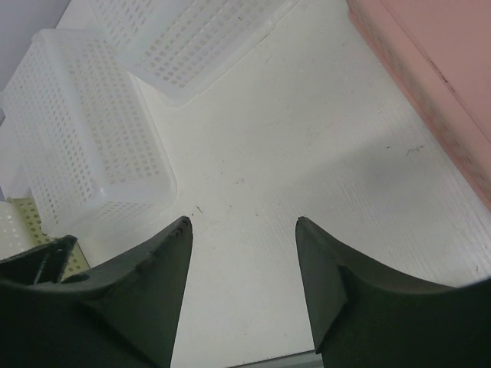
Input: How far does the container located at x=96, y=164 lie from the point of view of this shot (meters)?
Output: 0.40
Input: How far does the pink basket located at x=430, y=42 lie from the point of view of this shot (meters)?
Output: 0.21
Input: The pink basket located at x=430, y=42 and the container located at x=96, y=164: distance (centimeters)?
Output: 39
